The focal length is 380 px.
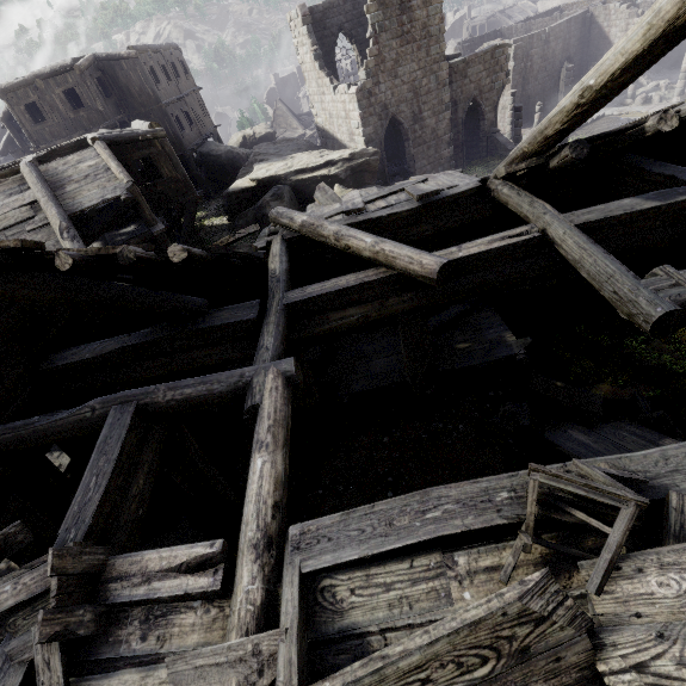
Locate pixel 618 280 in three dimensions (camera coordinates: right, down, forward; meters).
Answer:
(3.33, -0.76, 4.62)

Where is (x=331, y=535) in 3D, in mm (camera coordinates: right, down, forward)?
(-99, 1563, 3172)

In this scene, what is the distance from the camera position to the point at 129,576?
3.38 metres

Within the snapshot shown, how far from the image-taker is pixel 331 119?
22653 mm

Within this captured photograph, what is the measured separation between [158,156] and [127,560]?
16041mm

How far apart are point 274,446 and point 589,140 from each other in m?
6.23

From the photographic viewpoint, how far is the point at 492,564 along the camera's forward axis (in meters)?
2.85

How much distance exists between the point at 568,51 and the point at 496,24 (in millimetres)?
48125

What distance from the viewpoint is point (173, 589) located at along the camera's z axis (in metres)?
3.18

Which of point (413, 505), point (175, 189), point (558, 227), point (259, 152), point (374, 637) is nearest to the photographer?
point (374, 637)

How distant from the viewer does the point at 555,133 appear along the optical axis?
5371 mm

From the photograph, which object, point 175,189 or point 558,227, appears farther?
point 175,189

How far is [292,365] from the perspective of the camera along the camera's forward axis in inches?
193

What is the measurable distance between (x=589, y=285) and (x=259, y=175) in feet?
51.9

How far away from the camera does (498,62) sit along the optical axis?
922 inches

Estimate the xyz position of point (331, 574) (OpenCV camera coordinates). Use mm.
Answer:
(-95, 1797, 3035)

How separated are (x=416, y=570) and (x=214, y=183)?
31.7 meters

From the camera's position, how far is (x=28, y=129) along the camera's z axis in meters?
20.6

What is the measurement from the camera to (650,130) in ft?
17.9

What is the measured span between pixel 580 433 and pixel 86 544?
7.49 metres

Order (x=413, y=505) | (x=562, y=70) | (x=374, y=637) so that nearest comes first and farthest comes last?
(x=374, y=637), (x=413, y=505), (x=562, y=70)

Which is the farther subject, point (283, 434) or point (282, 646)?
point (283, 434)

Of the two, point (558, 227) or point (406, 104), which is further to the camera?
point (406, 104)
